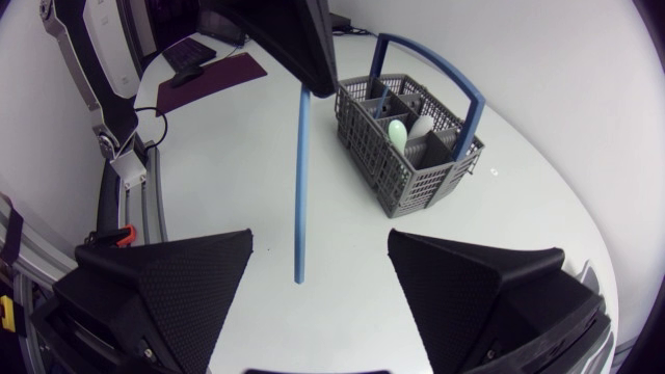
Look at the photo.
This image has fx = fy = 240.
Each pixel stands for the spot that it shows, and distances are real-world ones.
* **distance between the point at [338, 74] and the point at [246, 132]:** 0.331 m
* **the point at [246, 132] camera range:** 0.469 m
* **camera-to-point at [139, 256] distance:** 0.047 m
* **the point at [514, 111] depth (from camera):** 0.518 m
